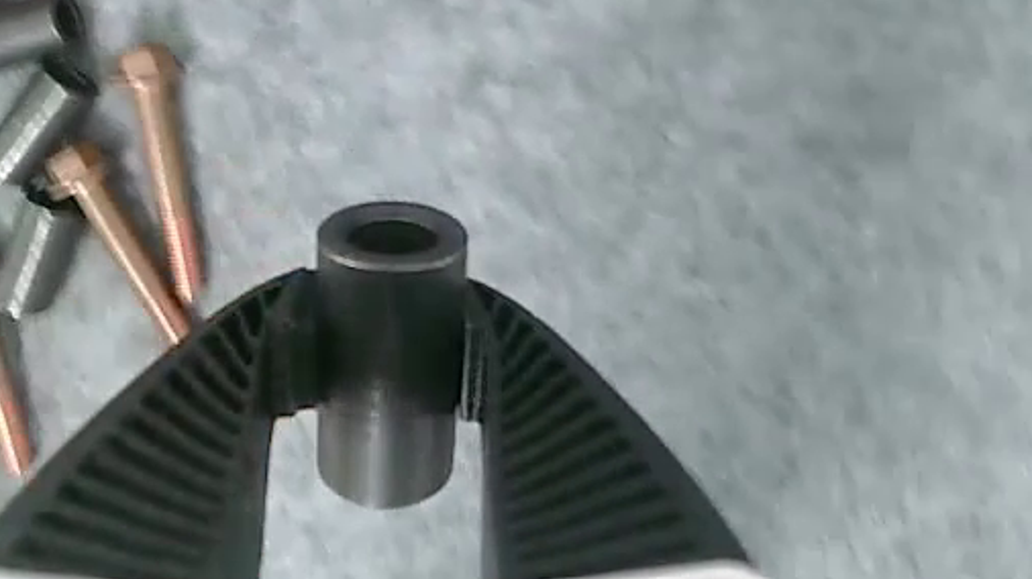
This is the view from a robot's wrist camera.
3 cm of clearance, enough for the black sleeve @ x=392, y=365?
Yes
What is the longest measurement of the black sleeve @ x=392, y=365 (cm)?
4.3
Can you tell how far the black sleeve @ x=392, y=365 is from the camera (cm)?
12.1
